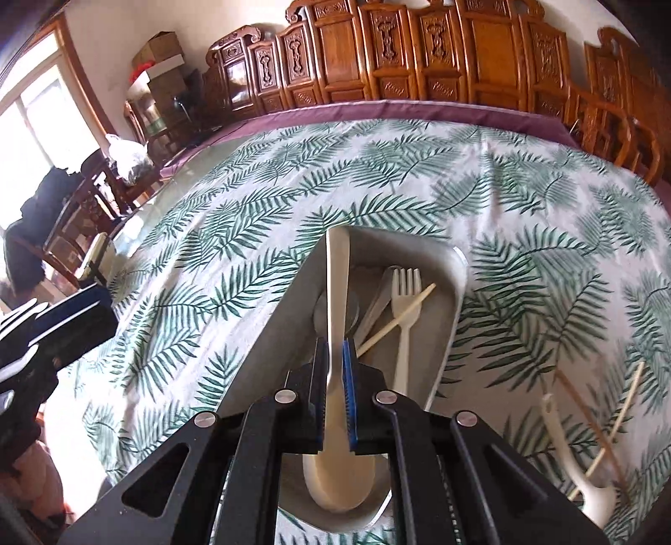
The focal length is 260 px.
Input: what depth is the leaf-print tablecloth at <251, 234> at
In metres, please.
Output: Approximately 0.336 metres.
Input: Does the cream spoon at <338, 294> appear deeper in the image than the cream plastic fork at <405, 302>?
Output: No
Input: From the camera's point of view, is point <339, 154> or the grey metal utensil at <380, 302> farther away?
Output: Point <339, 154>, I'd say.
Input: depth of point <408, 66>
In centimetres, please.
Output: It's roughly 77.9 centimetres from the lens.
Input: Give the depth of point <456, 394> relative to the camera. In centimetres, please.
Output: I'd estimate 16.4 centimetres.
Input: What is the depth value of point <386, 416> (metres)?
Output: It's about 0.074 metres away.
